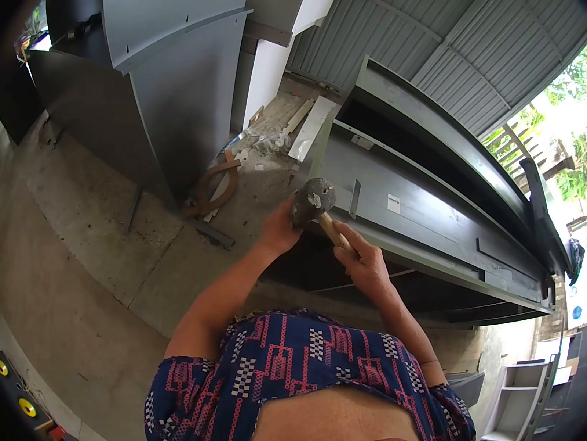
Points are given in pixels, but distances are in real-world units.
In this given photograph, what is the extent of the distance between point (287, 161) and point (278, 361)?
1501 mm

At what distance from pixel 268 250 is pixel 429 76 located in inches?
91.64

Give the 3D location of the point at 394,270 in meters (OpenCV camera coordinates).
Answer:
(0.278, 0.140, 0.570)

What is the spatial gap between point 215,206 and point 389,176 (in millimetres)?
1075

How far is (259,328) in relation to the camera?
0.252 m

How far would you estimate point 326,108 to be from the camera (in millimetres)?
1820

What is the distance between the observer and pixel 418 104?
0.736 meters

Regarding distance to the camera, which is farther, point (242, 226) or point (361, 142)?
point (242, 226)

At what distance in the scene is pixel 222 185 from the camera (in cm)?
139.4

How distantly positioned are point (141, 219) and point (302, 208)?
1256 millimetres

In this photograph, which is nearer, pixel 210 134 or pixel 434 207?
pixel 434 207

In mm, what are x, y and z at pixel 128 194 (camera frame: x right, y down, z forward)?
(-1027, -147, 1115)

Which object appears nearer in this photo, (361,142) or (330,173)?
(330,173)

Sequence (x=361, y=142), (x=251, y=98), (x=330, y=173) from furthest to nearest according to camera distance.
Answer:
1. (x=251, y=98)
2. (x=361, y=142)
3. (x=330, y=173)

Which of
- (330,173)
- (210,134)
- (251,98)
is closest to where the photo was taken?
(330,173)

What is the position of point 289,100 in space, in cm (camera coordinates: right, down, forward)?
(-4.7, -114.6, 194.1)

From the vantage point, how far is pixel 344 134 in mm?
575

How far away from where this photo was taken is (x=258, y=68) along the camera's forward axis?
110.5 cm

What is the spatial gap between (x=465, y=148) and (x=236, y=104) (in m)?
1.303

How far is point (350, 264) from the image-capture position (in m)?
0.347

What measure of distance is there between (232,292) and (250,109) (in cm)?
139.9

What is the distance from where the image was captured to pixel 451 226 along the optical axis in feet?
1.941

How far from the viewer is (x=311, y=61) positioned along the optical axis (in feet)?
6.131
